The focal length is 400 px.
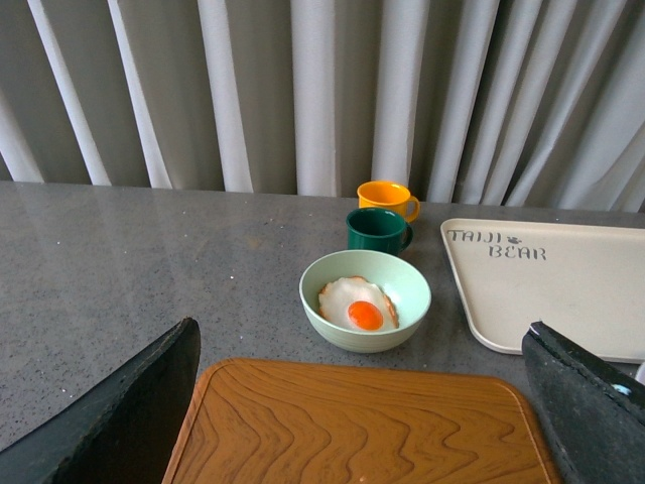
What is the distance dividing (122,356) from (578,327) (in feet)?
1.562

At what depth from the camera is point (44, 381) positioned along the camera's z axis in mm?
366

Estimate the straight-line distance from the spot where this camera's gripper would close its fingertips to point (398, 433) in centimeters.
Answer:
25.3

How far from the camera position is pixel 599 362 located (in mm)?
82

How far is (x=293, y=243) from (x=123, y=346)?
0.837ft

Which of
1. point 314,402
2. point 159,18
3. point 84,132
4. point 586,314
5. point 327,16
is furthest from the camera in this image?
point 84,132

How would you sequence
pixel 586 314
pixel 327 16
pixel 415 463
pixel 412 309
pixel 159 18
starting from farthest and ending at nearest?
pixel 159 18
pixel 327 16
pixel 586 314
pixel 412 309
pixel 415 463

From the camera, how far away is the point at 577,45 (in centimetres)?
54.4

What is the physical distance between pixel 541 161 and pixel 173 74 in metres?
0.594

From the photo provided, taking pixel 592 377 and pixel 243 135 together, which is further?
pixel 243 135

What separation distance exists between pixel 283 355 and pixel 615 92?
0.587 metres

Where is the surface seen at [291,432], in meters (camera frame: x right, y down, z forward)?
(-0.024, 0.145, 0.315)

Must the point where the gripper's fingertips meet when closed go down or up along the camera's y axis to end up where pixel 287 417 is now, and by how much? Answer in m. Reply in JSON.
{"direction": "down", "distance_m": 0.117}

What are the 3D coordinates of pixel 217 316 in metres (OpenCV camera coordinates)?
(-0.115, 0.075, 0.443)

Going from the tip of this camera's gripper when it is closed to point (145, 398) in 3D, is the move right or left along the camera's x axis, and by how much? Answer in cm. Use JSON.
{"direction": "left", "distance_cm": 4.2}

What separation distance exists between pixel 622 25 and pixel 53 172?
942mm

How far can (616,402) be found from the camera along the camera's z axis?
0.071 meters

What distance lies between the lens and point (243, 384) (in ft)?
1.155

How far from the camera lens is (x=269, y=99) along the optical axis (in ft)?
2.098

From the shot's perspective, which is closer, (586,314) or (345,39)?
(586,314)

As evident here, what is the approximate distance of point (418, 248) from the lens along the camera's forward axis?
563mm

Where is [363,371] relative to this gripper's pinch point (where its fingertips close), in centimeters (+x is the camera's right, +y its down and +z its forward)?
(2.9, 9.2, 26.6)

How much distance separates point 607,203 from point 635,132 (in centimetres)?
13.1

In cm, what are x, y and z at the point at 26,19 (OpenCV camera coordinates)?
(-45.2, -35.0, 61.2)

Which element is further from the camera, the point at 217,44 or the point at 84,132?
the point at 84,132

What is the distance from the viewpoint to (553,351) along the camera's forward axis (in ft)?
0.285

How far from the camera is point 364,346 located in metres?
0.357
